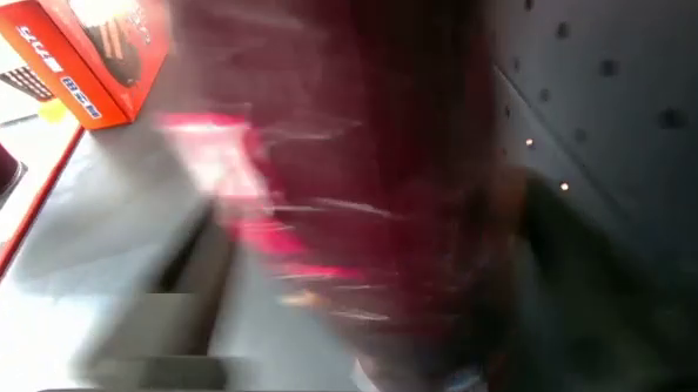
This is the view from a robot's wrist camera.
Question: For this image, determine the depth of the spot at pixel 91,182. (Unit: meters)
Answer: 0.294 m

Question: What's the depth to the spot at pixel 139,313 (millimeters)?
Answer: 74 mm

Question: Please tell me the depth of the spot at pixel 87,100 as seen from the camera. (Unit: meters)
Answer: 0.300 m

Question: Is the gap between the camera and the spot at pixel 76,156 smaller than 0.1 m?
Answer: No

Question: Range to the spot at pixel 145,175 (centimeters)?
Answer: 28.9 cm

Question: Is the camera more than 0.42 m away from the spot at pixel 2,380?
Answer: No

